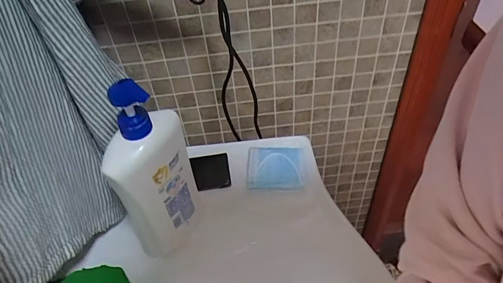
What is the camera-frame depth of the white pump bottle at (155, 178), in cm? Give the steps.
Edges: (124, 78), (167, 253)
Real size across the line of sight ≈ 23.0 cm
Size in pixels = √((167 - 124)² + (253 - 78)²) = 180 px
Focal length ≈ 380 px
Depth = focal length × real size / size in pixels = 380 × 23.0 / 180 = 48.6 cm
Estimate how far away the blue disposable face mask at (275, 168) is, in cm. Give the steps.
Edges: (247, 168), (303, 168)
Real size across the line of sight ≈ 9.8 cm
Size in pixels = 303 - 247 = 56 px
Depth = focal length × real size / size in pixels = 380 × 9.8 / 56 = 66.5 cm
